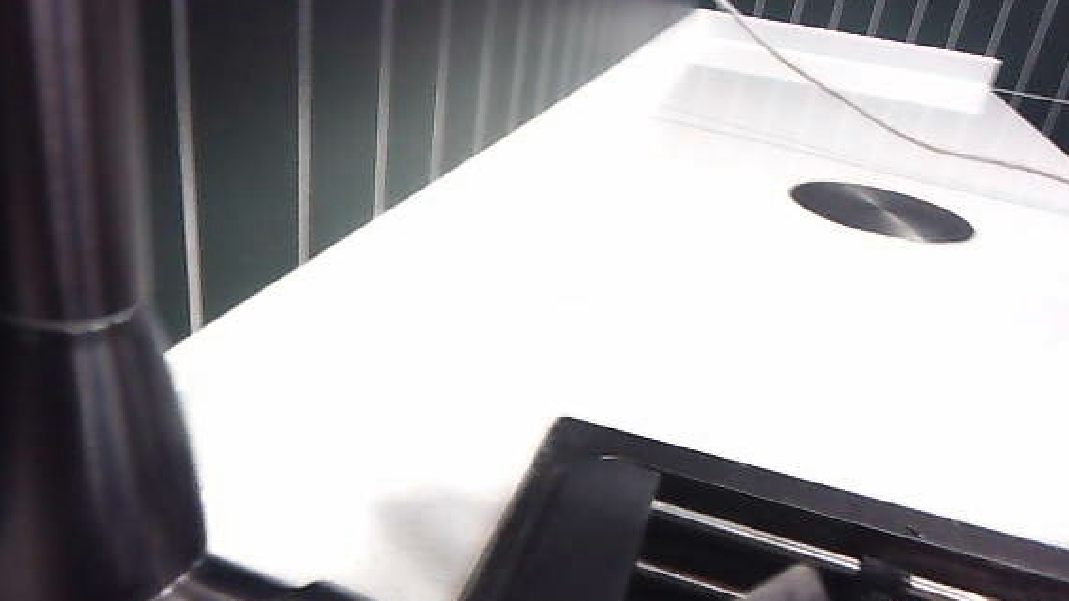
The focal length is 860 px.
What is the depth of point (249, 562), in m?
0.294
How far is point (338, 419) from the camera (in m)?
0.379
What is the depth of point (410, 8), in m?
0.425
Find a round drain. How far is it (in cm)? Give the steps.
Position in the image: (870, 209)
Endpoints: (793, 189), (971, 234)
Span in the image = √((971 - 793)² + (234 - 189)²) = 184 px
Actual span ≈ 16.4 cm
Distance from the camera = focal length · actual span / span in the image = 860 · 16.4 / 184 = 76.7 cm
